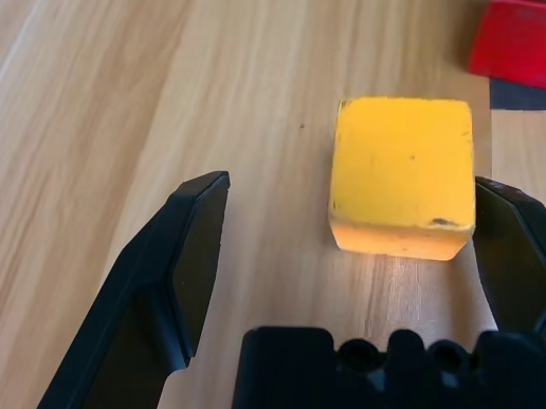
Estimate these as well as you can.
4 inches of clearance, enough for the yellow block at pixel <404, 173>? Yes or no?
Yes.
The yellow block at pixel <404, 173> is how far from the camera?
About 0.116 metres.
